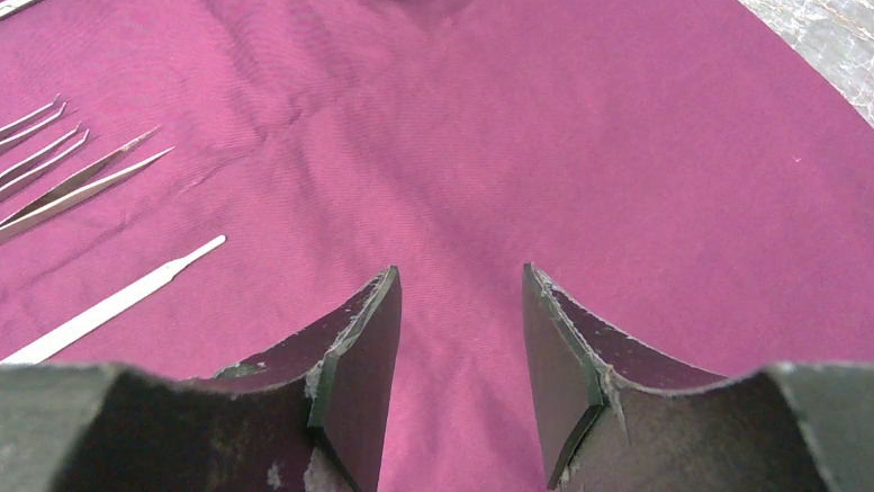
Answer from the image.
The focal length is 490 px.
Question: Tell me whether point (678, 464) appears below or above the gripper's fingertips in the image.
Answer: below

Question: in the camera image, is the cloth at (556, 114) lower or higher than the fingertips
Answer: higher

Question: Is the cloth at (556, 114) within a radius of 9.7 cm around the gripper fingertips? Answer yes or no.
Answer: no

